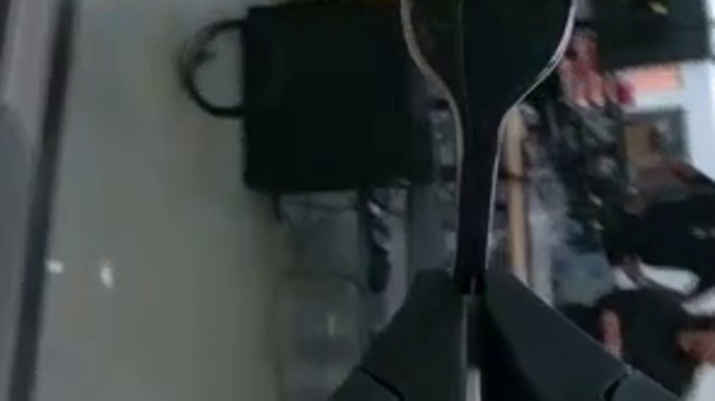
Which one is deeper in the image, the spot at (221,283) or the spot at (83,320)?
The spot at (221,283)
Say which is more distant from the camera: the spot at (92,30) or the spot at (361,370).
The spot at (92,30)
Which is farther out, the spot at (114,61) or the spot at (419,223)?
The spot at (419,223)
